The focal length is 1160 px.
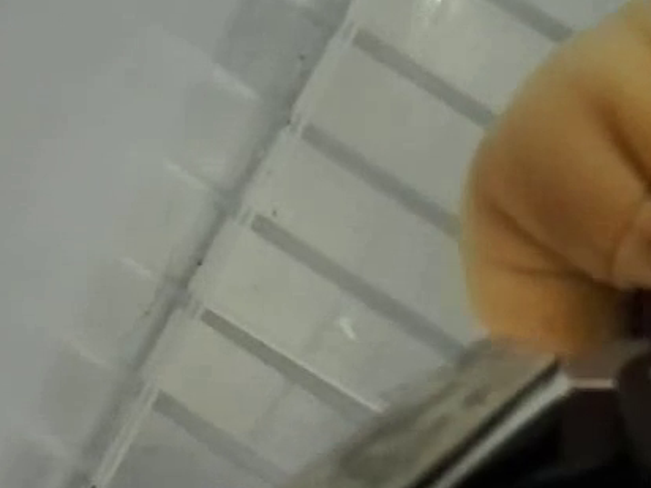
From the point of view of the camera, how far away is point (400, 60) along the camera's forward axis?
0.21 metres

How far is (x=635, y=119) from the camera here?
13.7cm

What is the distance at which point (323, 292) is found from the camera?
220mm

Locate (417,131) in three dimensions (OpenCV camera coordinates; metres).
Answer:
(0.017, -0.020, 0.210)

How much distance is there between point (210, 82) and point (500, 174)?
87 millimetres

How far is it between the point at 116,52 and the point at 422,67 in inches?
2.26

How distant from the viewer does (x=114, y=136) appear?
228mm

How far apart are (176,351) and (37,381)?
2.9 cm

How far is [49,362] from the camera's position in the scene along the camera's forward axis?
0.24 metres

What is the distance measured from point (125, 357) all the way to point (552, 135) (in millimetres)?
117

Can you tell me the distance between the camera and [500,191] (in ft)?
0.49

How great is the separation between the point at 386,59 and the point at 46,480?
10.7 cm

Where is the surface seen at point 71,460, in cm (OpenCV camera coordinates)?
(-4.7, 4.2, 24.1)

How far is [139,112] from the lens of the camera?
0.23m

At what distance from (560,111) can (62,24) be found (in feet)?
0.38

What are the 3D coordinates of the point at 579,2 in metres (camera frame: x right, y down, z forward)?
(0.044, -0.042, 0.197)

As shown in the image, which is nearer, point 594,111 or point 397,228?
point 594,111

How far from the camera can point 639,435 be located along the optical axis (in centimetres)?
10.8

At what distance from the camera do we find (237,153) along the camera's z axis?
221 millimetres
